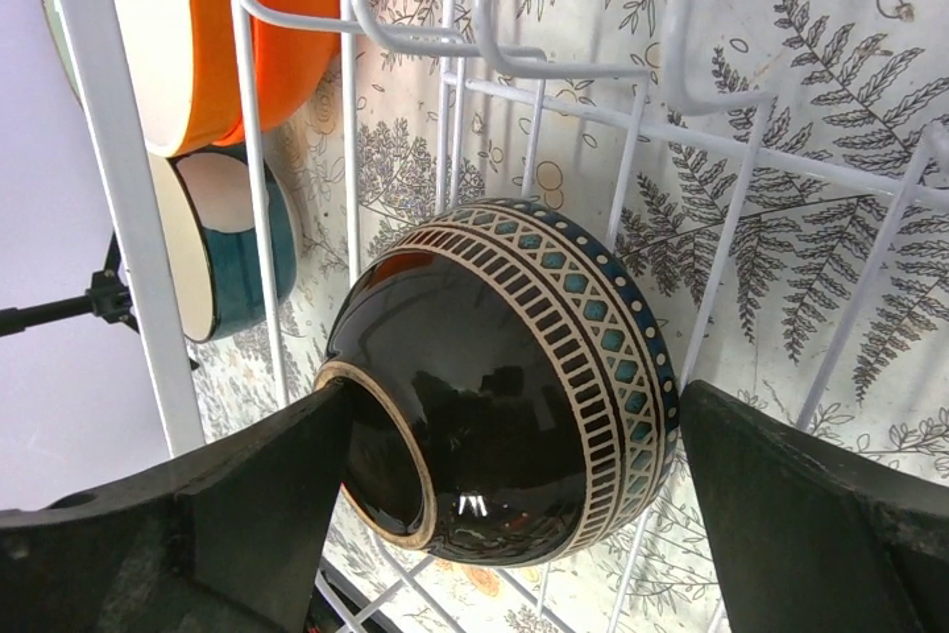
Question: The dark patterned bowl width? Measure in millimetres. Return JSON.
Answer: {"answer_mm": 76}

Question: Estimate how far from the lens the dark patterned bowl is. Measure in millimetres. Return JSON.
Answer: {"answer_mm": 119}

